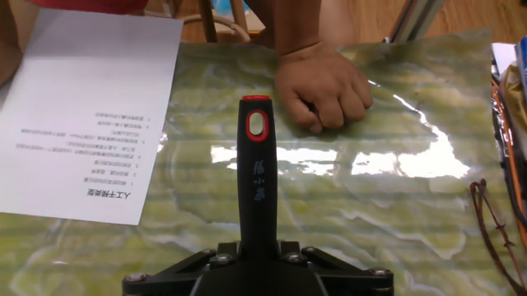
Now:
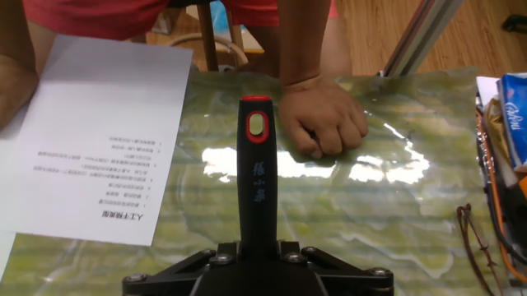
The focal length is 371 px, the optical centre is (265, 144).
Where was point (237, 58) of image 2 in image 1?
[240, 38]
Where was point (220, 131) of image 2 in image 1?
[213, 106]
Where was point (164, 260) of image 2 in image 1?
[152, 239]
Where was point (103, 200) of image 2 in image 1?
[88, 178]
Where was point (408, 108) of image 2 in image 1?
[416, 77]
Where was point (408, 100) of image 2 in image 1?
[417, 69]
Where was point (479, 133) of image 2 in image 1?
[495, 103]
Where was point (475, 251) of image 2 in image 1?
[490, 230]
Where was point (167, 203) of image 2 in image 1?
[156, 181]
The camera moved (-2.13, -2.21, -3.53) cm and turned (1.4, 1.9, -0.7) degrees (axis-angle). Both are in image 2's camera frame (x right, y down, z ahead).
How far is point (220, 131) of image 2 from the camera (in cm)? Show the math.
In image 1: (213, 106)
Lens distortion: small
With the camera's turn undone = (213, 106) rotated by (-1.4, -1.9, 0.7) degrees = (201, 114)
Disparity in x = 201 - 220 = -19 px
Pixels from centre = 201 - 265 = -64 px
Depth = (focal length · move right - pixels from centre · move ahead) / disparity = (371 · (-2.13) - (-64) · (-3.53)) / (-19) = (-790.23 - 225.92) / (-19) = -1016.15 / (-19) = 53.5 cm
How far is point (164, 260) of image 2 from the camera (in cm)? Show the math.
In image 1: (152, 239)
Lens distortion: small
With the camera's turn undone = (152, 239) rotated by (-1.4, -1.9, 0.7) degrees = (136, 248)
Disparity in x = 136 - 164 = -28 px
Pixels from centre = 136 - 265 = -129 px
Depth = (focal length · move right - pixels from centre · move ahead) / disparity = (371 · (-2.13) - (-129) · (-3.53)) / (-28) = (-790.23 - 455.37) / (-28) = -1245.6 / (-28) = 44.5 cm
